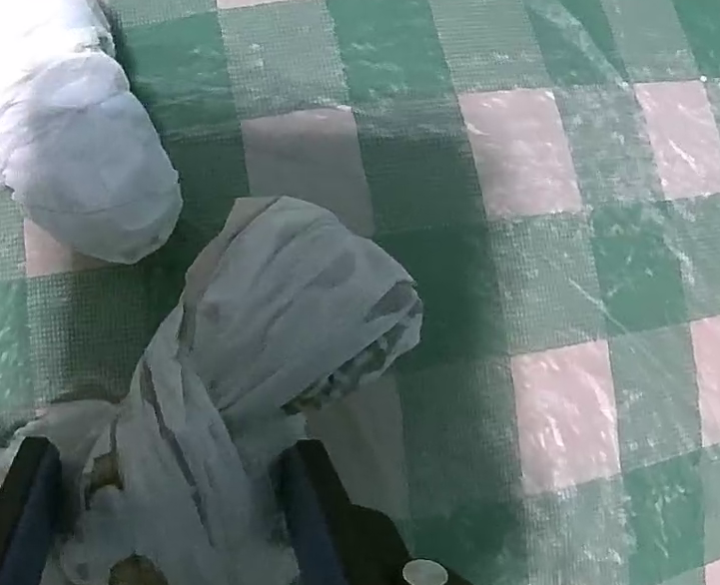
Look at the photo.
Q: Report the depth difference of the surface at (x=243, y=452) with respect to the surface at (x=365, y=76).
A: roughly -1.9 inches
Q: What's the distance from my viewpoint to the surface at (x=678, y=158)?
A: roughly 6.6 inches
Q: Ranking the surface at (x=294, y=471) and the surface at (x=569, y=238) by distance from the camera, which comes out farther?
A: the surface at (x=569, y=238)
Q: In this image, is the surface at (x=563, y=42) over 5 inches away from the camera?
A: yep
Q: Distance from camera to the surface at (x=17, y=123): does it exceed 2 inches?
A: yep
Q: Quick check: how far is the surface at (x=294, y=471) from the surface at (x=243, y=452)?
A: roughly 0.4 inches
